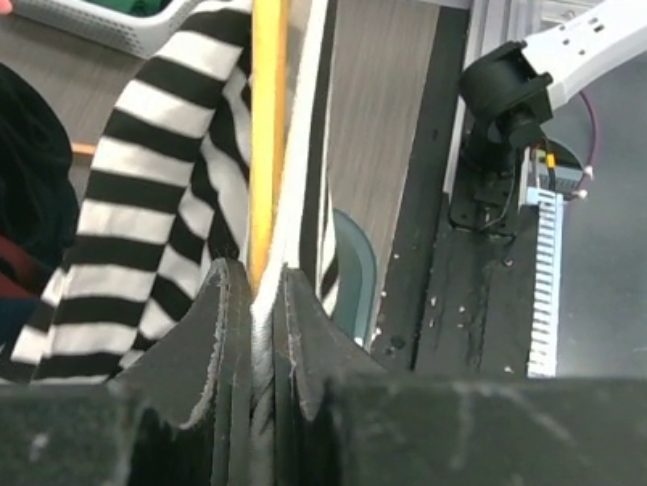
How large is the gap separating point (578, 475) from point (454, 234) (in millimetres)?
662

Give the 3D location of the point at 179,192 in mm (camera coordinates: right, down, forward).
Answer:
(-52, -18, 226)

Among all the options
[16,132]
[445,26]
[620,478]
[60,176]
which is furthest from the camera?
[445,26]

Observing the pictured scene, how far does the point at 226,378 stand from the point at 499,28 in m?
0.85

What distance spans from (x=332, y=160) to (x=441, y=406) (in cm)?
70.1

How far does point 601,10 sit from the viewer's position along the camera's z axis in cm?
58.4

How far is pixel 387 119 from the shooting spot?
2.496 feet

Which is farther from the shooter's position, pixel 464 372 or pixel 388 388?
pixel 464 372

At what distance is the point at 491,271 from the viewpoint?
2.175 feet

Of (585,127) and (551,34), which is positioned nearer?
(551,34)

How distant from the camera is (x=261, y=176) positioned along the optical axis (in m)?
0.15

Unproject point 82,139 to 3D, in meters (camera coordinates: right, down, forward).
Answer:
(-0.286, -0.123, 0.725)

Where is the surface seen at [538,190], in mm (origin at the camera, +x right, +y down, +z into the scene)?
(236, -59, 716)

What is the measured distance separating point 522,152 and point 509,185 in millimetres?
42

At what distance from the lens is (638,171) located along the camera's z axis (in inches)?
29.04

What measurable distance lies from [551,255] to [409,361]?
191mm

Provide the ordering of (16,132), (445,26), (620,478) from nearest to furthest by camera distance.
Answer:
(620,478) → (16,132) → (445,26)

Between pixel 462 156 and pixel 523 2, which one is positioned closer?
pixel 462 156

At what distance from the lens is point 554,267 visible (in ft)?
2.20

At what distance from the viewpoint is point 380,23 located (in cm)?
84.5

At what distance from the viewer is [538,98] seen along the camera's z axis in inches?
23.51

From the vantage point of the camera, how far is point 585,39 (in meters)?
0.58

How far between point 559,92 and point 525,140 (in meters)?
0.06
